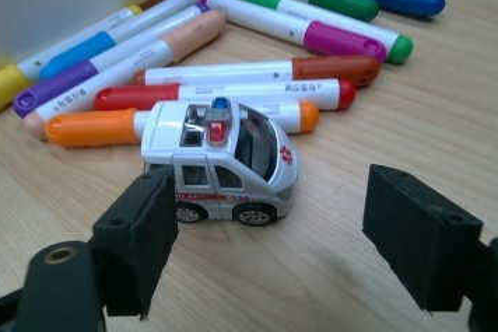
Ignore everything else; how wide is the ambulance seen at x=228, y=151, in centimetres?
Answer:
about 5.8 centimetres
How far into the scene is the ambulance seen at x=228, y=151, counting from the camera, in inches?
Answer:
about 4.3 inches
